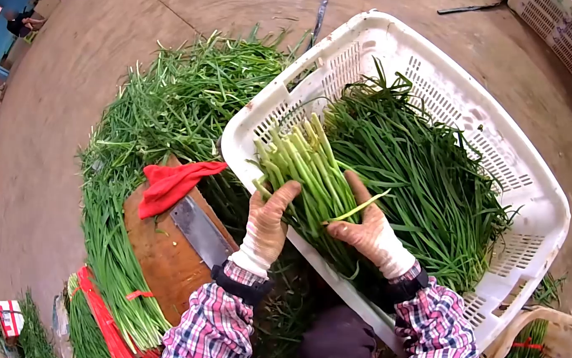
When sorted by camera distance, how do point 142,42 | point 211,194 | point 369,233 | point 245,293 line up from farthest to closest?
point 142,42, point 211,194, point 369,233, point 245,293

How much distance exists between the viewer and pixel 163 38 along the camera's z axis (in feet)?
3.561

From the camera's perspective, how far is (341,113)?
593 millimetres

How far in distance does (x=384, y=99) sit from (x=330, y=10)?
0.540m

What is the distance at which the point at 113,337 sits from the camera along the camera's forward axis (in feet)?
1.688

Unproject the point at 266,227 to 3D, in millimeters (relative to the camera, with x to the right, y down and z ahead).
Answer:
(-24, 59, 310)

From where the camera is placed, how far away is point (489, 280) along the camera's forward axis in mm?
429

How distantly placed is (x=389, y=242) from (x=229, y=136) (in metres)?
0.330

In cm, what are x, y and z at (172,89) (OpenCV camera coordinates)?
(-33.0, -25.7, 66.1)

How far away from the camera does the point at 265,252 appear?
0.320 meters

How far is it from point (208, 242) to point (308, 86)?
1.304 ft

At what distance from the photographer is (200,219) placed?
523mm

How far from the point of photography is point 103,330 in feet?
1.741

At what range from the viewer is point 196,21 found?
1.064 meters

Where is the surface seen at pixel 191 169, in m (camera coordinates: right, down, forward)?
(-0.209, -0.020, 0.543)

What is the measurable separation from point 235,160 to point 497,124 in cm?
52.8

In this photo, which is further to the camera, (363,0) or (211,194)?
(363,0)

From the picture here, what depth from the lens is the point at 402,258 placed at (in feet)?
1.070

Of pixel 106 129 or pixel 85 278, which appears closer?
pixel 85 278

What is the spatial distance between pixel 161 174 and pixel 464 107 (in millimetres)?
692

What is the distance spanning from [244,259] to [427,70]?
1.710 feet

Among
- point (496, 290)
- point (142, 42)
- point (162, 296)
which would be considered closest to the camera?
point (496, 290)

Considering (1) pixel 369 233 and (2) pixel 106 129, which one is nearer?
(1) pixel 369 233
